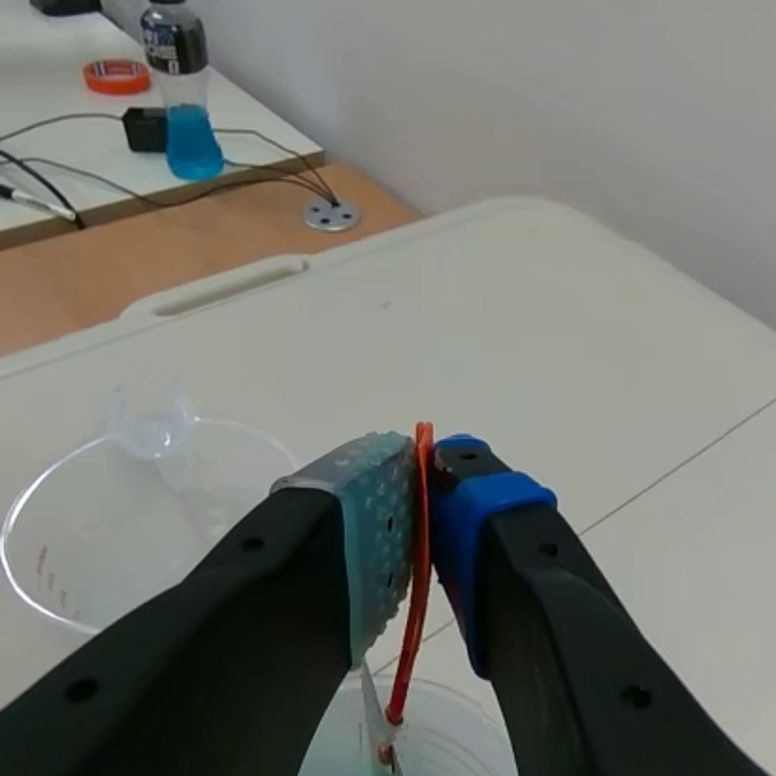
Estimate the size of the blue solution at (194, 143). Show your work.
True size ~ 9.0 cm
Edges: (194, 104), (194, 179)
Size in pixels = 179 - 104 = 75 px
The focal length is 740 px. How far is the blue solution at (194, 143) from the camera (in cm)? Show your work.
Depth = focal length * true size / size in pixels = 740 * 9.0 / 75 = 88.8 cm
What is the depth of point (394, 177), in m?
0.962
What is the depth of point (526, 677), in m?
0.083
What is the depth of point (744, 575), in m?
0.356
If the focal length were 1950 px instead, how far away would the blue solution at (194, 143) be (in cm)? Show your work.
Depth = focal length * true size / size in pixels = 1950 * 9.0 / 75 = 234.0 cm
